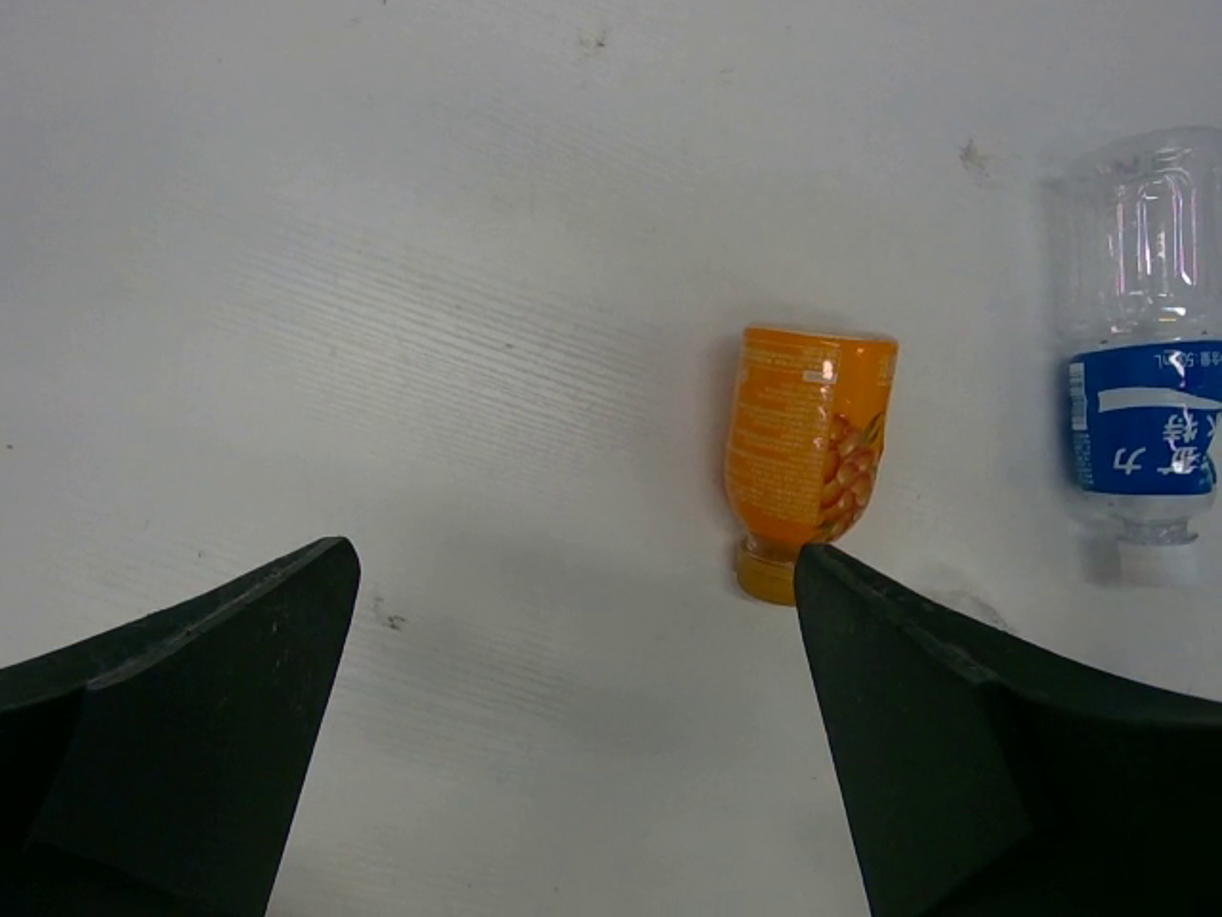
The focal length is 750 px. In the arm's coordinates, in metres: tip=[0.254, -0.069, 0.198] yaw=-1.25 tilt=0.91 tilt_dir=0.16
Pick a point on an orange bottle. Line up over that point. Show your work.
Orange bottle: at (810, 453)
Where the gripper would land: (505, 514)
Error right in the picture ~ 0.111 m
Error up in the picture ~ 0.026 m
Picture right, in the arm's axes = (cos(yaw), sin(yaw)) = (cos(-1.25), sin(-1.25)) = (0.315, -0.949)
Picture up, in the arm's axes = (-sin(yaw), cos(yaw)) = (0.949, 0.315)
Move = error right * picture right + error up * picture up = 0.111 * (0.315, -0.949) + 0.026 * (0.949, 0.315) = (0.060, -0.097) m
New position = tip + move = (0.254, -0.069) + (0.060, -0.097) = (0.314, -0.166) m
Distance to move = sqrt(0.060**2 + (-0.097)**2) = 0.114 m
Lined up before the move (within 0.02 m)? 0.114 >= 0.02, so no
